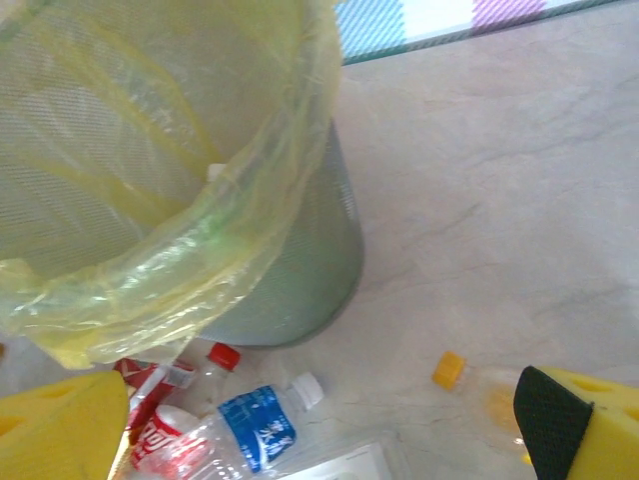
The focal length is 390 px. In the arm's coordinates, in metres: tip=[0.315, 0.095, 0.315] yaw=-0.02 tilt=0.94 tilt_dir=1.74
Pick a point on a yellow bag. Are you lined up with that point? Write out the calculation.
Yellow bag: at (200, 250)
Spot straight below the gripper: (403, 423)
Gap right in the image ≈ -0.061 m
Gap up in the image ≈ 0.061 m
Image right, in the arm's axes = (cos(yaw), sin(yaw)) = (cos(-0.02), sin(-0.02)) = (1.000, -0.020)
Image up, in the arm's axes = (-sin(yaw), cos(yaw)) = (0.020, 1.000)
Move = gap right × image right + gap up × image up = -0.061 × (1.000, -0.020) + 0.061 × (0.020, 1.000) = (-0.060, 0.062) m
New position = tip + move = (0.315, 0.095) + (-0.060, 0.062) = (0.255, 0.157) m
Distance to move = √((-0.060)² + 0.062²) = 0.086 m
Lined up (within 0.02 m)? 0.086 ≥ 0.02, so no
